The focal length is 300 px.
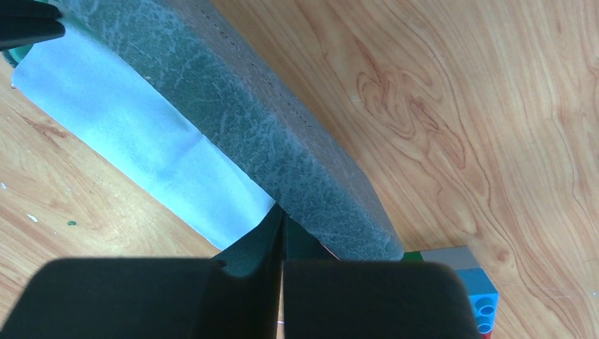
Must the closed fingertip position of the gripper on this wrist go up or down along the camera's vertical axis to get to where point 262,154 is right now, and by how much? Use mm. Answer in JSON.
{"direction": "up", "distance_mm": 23}

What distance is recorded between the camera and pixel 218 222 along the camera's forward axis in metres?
0.174

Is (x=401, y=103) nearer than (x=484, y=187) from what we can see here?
Yes

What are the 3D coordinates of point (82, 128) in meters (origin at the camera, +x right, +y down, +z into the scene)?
(-0.107, -0.019, 0.150)

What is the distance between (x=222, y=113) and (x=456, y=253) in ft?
0.609

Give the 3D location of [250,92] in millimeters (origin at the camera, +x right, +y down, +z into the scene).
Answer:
(-12, -20, 79)

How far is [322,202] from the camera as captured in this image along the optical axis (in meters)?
0.092

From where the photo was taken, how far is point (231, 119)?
7.8 centimetres

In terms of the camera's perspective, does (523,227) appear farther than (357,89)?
Yes

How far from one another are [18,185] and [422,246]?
26.3 cm

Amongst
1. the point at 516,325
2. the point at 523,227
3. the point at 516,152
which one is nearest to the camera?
the point at 516,152

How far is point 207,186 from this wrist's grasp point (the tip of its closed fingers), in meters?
0.045

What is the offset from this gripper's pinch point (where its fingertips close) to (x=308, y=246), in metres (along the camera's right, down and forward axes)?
(0.009, 0.004, -0.059)

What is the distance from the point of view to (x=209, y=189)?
0.536ft

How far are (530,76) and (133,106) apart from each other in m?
0.195

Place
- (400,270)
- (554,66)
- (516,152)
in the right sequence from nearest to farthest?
(400,270)
(554,66)
(516,152)

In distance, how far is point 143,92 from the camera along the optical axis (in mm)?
142

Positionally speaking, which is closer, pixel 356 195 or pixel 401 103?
pixel 356 195

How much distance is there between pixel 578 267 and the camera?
0.682ft

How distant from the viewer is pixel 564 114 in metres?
0.158

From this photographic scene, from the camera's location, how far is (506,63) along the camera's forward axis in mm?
147

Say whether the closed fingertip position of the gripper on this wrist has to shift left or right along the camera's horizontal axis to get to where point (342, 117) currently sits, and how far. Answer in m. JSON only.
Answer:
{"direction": "right", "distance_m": 0.030}

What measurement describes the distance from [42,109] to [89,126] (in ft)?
0.140

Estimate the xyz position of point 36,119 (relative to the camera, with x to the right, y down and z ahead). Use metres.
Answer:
(-0.146, -0.027, 0.168)

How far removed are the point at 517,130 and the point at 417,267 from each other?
170mm

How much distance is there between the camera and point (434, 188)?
182mm

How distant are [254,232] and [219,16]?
0.092 metres
